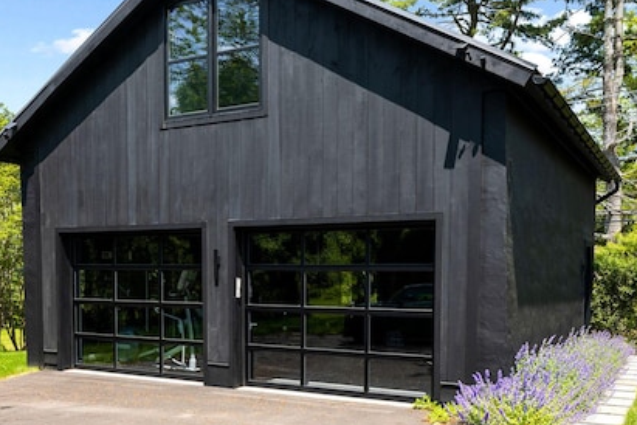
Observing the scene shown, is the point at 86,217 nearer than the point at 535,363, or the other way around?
the point at 535,363

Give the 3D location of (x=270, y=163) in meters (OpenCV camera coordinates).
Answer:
(-0.67, -0.68, 8.88)

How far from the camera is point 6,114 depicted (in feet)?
63.4

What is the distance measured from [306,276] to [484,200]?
9.08 feet

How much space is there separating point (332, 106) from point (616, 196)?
17.4 metres

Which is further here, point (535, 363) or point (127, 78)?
point (127, 78)

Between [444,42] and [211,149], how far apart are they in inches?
150

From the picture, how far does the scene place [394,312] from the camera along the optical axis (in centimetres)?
828

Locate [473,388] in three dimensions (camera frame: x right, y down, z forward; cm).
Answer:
(166, 188, 708)

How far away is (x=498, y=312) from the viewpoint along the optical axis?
7345mm

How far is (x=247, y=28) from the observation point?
919 cm

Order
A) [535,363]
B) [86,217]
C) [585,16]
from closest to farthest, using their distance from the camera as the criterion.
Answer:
[535,363], [86,217], [585,16]

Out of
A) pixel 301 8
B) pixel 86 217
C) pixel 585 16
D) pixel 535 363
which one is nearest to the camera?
pixel 535 363

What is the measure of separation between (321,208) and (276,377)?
99.0 inches

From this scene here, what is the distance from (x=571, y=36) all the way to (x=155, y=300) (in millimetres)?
23767

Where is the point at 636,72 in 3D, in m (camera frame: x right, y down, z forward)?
(13.79, -6.11, 27.76)

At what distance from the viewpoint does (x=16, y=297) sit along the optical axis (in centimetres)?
1733

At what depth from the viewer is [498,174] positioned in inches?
290

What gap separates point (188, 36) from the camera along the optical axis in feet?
31.8

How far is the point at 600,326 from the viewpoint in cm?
1352

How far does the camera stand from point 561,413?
660cm

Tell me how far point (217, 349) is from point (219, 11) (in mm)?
4978

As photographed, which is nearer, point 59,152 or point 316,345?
point 316,345
